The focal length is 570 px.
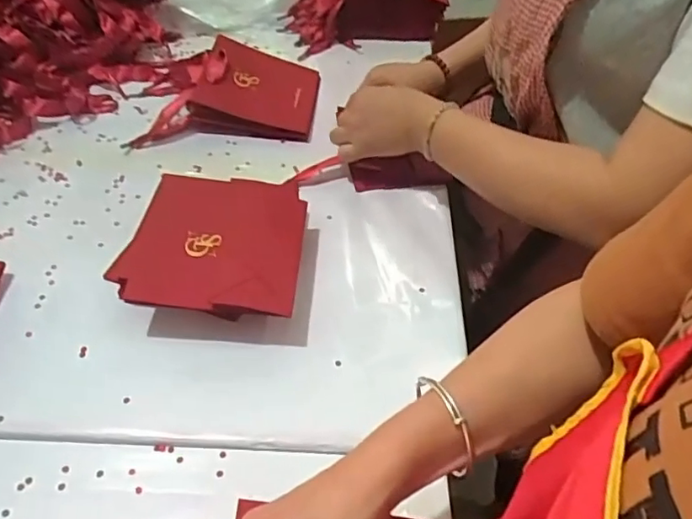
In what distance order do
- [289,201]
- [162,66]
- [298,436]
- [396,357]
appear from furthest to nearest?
[162,66]
[289,201]
[396,357]
[298,436]

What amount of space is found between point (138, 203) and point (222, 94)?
16.7 centimetres

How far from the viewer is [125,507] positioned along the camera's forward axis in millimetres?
413

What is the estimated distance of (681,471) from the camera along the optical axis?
0.155 m

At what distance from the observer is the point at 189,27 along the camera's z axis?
84.3 cm

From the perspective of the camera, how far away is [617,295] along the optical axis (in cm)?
28.9

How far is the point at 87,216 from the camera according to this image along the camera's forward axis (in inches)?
23.36

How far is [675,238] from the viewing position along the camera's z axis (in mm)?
252

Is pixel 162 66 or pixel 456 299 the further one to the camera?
pixel 162 66

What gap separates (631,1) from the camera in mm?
425

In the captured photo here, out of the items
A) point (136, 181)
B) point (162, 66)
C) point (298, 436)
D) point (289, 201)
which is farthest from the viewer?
point (162, 66)

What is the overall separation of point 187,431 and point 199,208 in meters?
0.205

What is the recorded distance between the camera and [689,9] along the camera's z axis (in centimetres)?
41.0

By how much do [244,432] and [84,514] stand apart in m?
0.124

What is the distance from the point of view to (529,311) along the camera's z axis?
360 millimetres

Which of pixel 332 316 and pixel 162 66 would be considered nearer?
pixel 332 316

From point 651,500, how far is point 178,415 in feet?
1.229

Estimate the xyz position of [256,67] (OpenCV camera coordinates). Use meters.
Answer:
(-0.114, -0.243, 0.724)

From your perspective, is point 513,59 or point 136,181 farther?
point 136,181

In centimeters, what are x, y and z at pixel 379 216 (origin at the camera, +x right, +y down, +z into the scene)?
(3.6, -4.6, 62.1)

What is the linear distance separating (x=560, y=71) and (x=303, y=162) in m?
0.302

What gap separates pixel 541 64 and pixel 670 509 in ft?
1.327

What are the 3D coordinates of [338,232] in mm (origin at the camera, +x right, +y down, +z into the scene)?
(-8, -28, 597)
